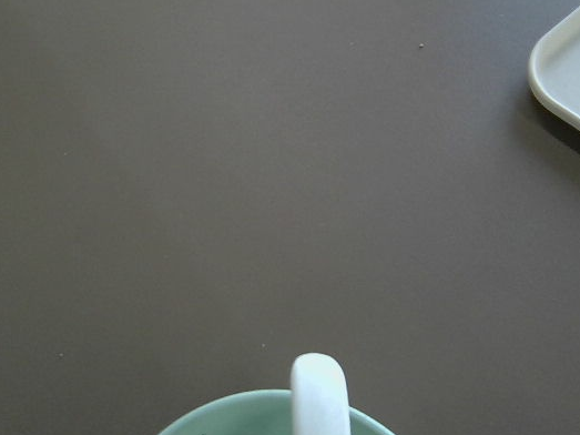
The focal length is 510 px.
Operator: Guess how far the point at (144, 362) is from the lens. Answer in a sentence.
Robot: From where the picture was taken, the point at (144, 362) is about 25.9 cm away.
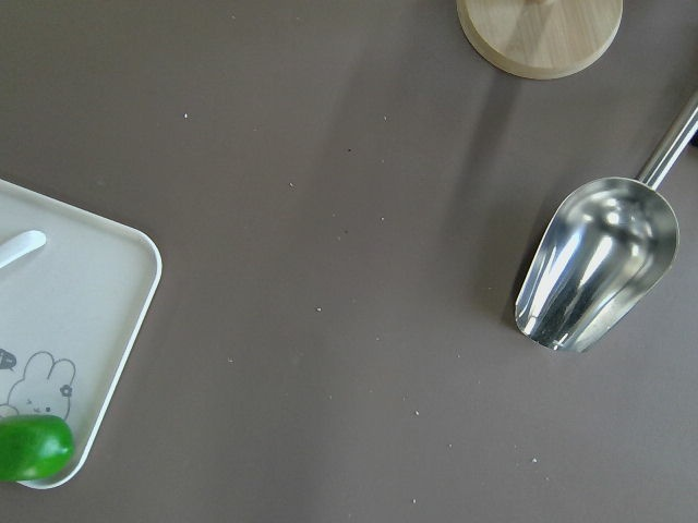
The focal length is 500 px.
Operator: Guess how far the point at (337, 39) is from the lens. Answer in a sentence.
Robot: From where the picture was taken, the point at (337, 39) is about 46.2 cm away.
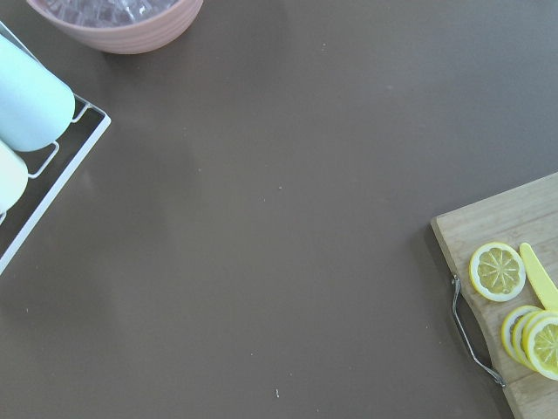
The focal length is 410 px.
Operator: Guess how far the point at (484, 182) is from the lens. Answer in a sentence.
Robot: From where the picture was taken, the point at (484, 182) is about 45.6 cm away.
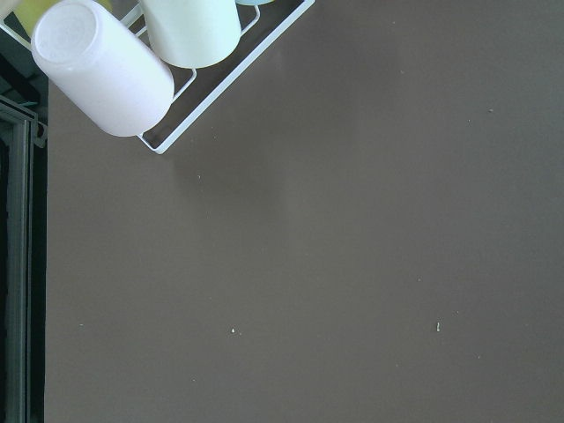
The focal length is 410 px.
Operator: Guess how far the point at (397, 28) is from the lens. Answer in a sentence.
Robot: From where the picture was taken, the point at (397, 28) is about 40.5 cm away.
